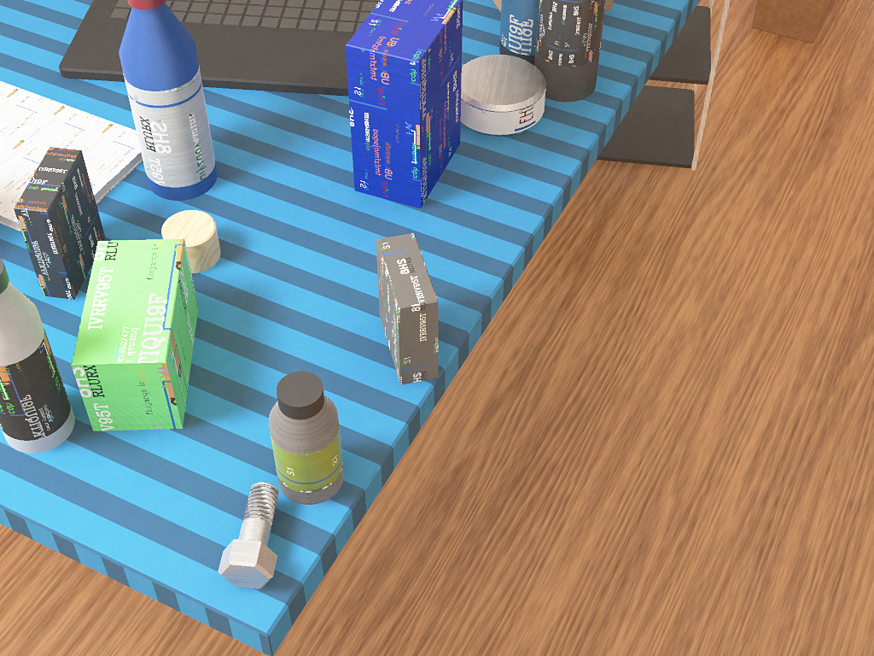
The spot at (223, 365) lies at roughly 928 millimetres from the camera.
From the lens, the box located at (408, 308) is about 855 millimetres away.
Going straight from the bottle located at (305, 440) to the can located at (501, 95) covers 440 millimetres.
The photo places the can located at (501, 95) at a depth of 1098 millimetres.
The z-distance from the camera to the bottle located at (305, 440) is 791 millimetres.
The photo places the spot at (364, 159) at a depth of 1030 millimetres.
